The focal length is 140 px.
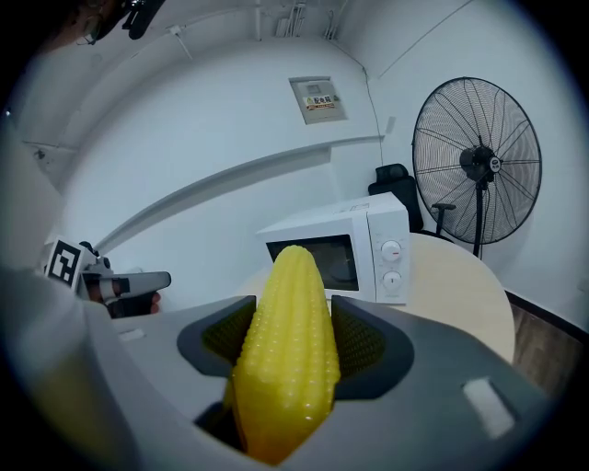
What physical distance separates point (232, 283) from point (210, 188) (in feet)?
3.253

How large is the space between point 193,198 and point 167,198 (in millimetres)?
259

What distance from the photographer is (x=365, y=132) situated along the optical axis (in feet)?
3.681

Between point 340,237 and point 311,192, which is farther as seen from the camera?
point 311,192

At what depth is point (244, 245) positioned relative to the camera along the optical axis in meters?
1.303

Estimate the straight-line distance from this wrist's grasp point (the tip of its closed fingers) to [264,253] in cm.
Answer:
38.0

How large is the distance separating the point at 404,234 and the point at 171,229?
175.7 cm

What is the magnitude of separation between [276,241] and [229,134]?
112.6cm

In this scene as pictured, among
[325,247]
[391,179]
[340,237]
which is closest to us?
[340,237]

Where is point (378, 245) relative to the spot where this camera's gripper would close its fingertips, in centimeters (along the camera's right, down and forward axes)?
(18.2, -2.5, 15.3)

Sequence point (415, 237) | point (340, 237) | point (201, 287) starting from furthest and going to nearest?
point (201, 287), point (415, 237), point (340, 237)

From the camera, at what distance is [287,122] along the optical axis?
1023mm

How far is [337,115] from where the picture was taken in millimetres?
1067

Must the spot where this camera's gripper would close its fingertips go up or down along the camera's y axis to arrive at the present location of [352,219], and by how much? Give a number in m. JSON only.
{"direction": "up", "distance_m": 0.079}

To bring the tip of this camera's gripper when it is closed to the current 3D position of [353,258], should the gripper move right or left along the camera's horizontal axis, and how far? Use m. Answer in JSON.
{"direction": "right", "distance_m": 0.148}

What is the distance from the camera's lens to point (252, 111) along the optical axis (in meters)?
0.960

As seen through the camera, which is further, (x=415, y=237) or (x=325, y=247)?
(x=415, y=237)

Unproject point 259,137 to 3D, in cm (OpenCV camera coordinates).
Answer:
(-29.0, -78.8, 101.8)

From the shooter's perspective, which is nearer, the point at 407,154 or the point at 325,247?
the point at 325,247

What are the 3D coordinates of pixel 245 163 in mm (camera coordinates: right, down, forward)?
(-403, -570, 1056)

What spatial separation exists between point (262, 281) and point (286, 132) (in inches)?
45.95

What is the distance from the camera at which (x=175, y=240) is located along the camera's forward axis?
1.197 m

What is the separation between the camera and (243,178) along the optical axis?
1201 millimetres

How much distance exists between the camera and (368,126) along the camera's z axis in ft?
3.646

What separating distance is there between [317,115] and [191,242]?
1722 millimetres

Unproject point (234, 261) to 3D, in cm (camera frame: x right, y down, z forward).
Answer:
(-59.7, 30.2, 131.7)

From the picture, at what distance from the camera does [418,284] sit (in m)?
0.314
